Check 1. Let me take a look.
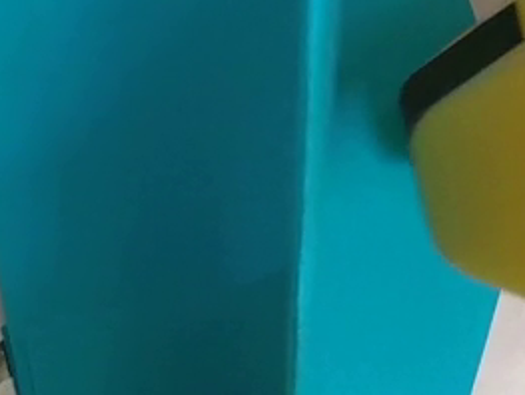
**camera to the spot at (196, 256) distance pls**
The distance between the camera and the spot at (196, 256) comes out to 10 cm.

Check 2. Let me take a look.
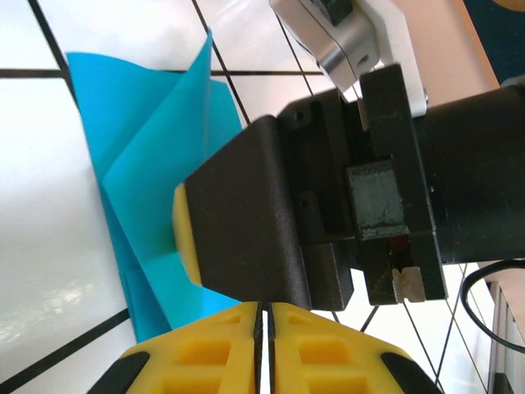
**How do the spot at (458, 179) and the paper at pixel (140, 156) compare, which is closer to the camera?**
For the spot at (458, 179) versus the paper at pixel (140, 156), closer to the camera is the spot at (458, 179).

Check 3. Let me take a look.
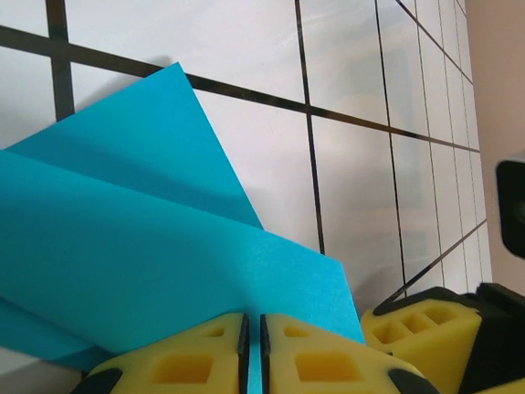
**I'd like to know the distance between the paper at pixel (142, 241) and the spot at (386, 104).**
The distance from the paper at pixel (142, 241) to the spot at (386, 104) is 20 cm.

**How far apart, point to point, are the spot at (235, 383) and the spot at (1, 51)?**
Taking depth into account, the spot at (235, 383) and the spot at (1, 51) are 7 cm apart.

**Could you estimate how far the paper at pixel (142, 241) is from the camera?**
Along the camera's viewing axis, the paper at pixel (142, 241) is 7 cm out.

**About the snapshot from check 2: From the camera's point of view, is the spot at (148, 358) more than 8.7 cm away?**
no

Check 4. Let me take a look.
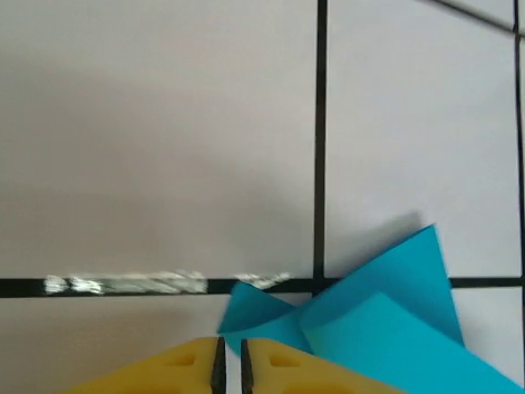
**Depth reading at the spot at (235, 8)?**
Looking through the camera, the spot at (235, 8) is about 12 cm away.

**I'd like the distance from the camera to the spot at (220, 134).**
The spot at (220, 134) sits 11 cm from the camera.

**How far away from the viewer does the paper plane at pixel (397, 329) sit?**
The paper plane at pixel (397, 329) is at a depth of 13 cm.

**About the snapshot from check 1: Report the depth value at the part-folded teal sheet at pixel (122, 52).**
The estimated depth of the part-folded teal sheet at pixel (122, 52) from the camera is 11 cm.

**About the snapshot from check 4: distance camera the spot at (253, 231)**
Measured from the camera, the spot at (253, 231) is 12 cm away.

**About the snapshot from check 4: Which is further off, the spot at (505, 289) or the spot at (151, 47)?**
As for the spot at (505, 289) and the spot at (151, 47), the farther away is the spot at (505, 289).

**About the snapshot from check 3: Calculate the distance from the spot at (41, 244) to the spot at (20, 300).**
The spot at (41, 244) and the spot at (20, 300) are 1 cm apart.

